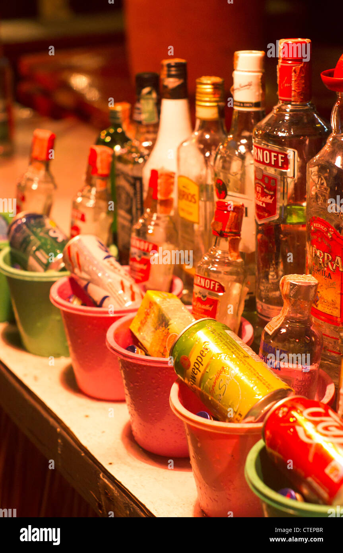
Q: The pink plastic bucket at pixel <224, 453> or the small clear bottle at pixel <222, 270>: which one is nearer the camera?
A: the pink plastic bucket
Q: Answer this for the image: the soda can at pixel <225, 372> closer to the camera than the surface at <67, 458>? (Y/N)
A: Y
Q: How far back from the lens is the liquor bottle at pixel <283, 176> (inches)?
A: 41.3 inches
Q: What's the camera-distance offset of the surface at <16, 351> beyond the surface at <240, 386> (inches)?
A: 18.1 inches
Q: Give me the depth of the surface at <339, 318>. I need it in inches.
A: 38.9 inches
